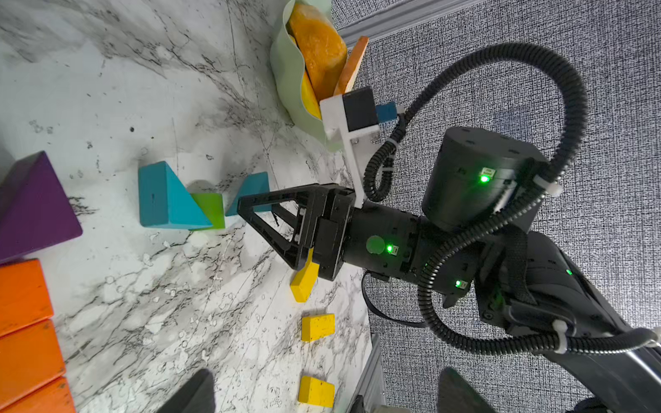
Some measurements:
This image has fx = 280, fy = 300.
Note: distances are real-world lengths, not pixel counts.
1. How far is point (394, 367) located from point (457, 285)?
Approx. 24.0 in
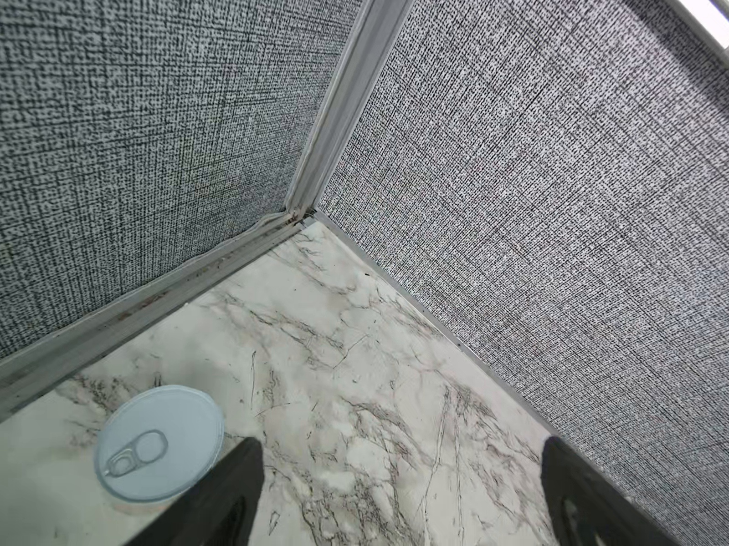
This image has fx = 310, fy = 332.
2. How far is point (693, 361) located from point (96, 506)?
Approx. 27.4 in
